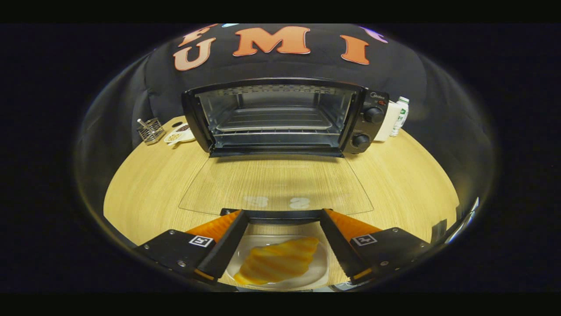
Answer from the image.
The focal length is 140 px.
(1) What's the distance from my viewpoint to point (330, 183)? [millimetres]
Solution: 272 millimetres
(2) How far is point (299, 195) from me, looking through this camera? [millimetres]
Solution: 251 millimetres
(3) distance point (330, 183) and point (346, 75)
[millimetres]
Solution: 755 millimetres
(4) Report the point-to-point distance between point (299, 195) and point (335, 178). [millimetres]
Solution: 90 millimetres
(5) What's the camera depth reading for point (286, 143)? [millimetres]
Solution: 313 millimetres
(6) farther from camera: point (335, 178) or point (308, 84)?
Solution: point (335, 178)
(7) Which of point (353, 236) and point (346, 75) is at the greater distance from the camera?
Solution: point (346, 75)
